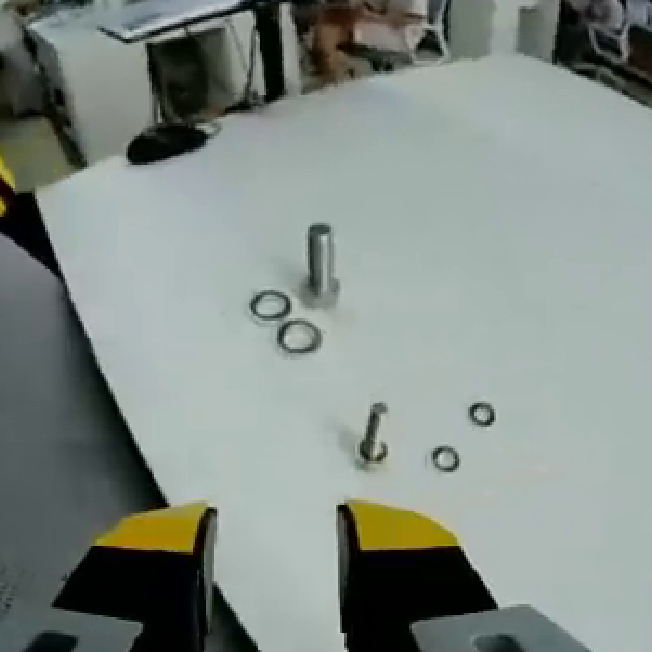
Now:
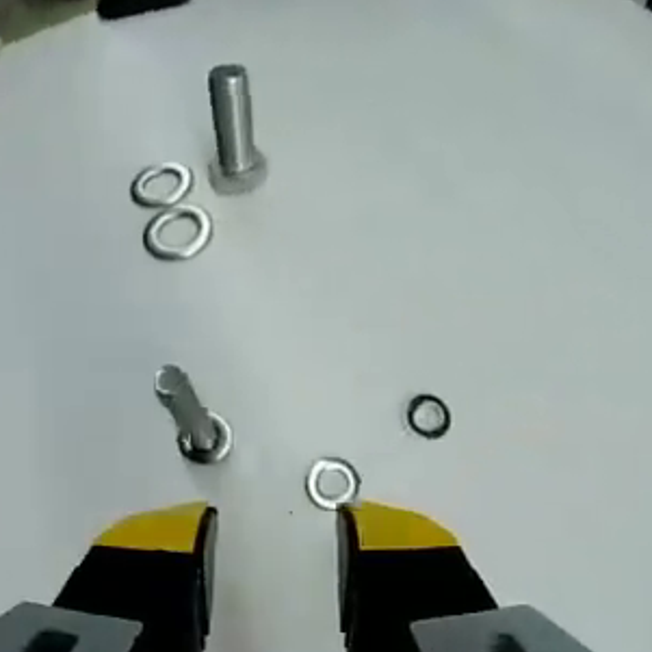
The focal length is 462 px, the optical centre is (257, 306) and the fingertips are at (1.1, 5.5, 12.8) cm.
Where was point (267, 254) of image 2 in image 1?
[362, 341]
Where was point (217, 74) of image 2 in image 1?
[312, 233]
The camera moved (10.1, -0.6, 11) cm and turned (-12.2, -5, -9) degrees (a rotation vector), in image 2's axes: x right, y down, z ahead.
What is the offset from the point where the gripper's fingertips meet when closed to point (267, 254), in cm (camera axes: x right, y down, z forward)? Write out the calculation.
Same point in image 1: (362, 341)
Lens distortion: small
Without the rotation = (362, 341) rotated by (12.2, 5, 9) degrees = (407, 262)
Parallax in x = 407 − 267 = 140 px
Pixels from centre = 407 − 257 = 150 px
Depth = (focal length × move right − pixels from centre × move ahead) / parallax = (462 × 10.1 − 150 × 11) / 140 = (4666.2 − 1650) / 140 = 3016.2 / 140 = 21.5 cm
Right of the camera = (x − centre x) × depth / focal length = (267 − 257) × 21.5 / 462 = 0.5 cm
Down from the camera = (y − centre y) × depth / focal length = (254 − 306) × 21.5 / 462 = -2.4 cm
From the fingertips = (right, down, depth) − fingertips = (0.5, -2.4, 21.5) − (1.1, 5.5, 12.8) = (-0.6, -7.9, 8.7) cm
Is that point where the fingertips would close? no
